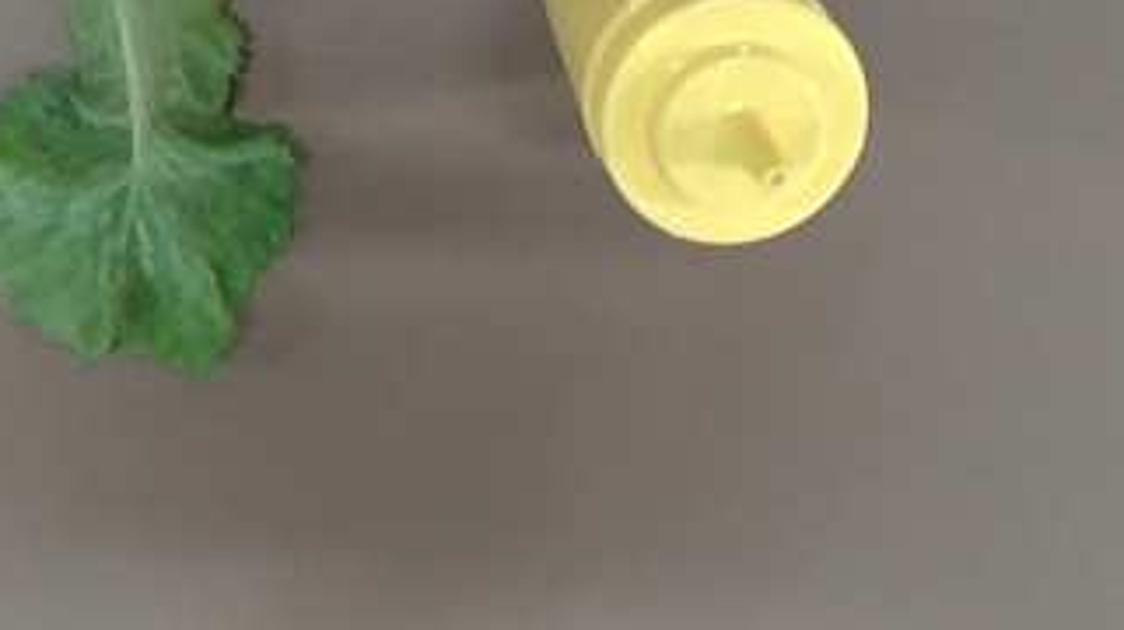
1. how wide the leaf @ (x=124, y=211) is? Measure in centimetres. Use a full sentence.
The leaf @ (x=124, y=211) is approximately 11.0 centimetres in width.
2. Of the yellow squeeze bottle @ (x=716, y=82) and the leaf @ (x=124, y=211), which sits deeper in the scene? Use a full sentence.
Of the yellow squeeze bottle @ (x=716, y=82) and the leaf @ (x=124, y=211), the camera is farther from the leaf.
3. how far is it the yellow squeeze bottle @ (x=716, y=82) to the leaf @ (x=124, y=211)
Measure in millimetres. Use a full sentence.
The actual distance between the yellow squeeze bottle @ (x=716, y=82) and the leaf @ (x=124, y=211) is close to 246 millimetres.
